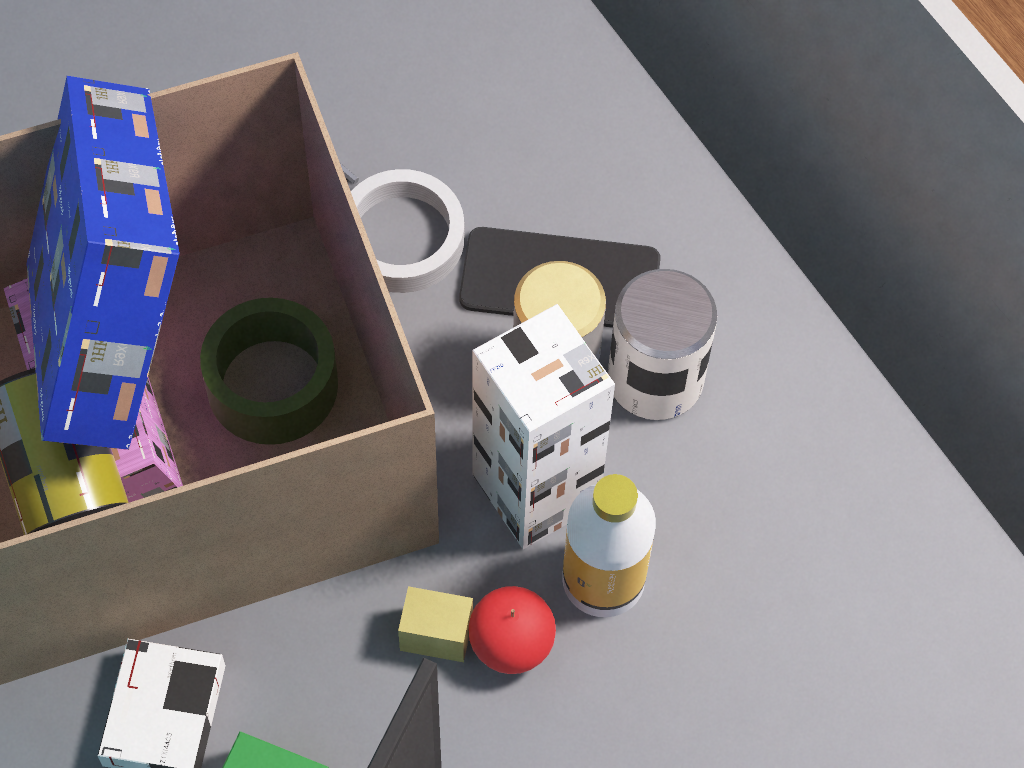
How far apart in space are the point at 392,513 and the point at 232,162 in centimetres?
29.9

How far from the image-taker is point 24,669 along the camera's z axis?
157.3 centimetres

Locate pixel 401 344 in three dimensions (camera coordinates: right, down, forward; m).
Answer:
(-0.073, -0.026, 1.463)

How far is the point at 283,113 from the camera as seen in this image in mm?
1617

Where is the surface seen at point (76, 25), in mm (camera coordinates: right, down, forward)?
(-361, -297, 1839)

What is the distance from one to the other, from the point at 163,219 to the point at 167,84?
16.76 inches

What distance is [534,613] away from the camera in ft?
5.103

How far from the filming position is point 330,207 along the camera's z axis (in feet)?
5.325

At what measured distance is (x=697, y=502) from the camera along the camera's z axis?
165.4 centimetres

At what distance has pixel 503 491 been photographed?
1599 millimetres

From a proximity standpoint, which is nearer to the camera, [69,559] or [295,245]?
[69,559]

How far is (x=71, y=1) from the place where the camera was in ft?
6.068

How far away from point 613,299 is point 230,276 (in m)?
0.299

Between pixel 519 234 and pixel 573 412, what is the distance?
310mm

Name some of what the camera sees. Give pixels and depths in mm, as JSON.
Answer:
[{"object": "block", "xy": [435, 624], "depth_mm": 1564}, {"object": "bottle", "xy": [608, 547], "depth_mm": 1511}]

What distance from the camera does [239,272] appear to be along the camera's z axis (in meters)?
1.733

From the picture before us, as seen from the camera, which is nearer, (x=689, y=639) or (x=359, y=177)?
(x=689, y=639)

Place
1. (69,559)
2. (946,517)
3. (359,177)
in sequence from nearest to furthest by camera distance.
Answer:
(69,559) → (946,517) → (359,177)
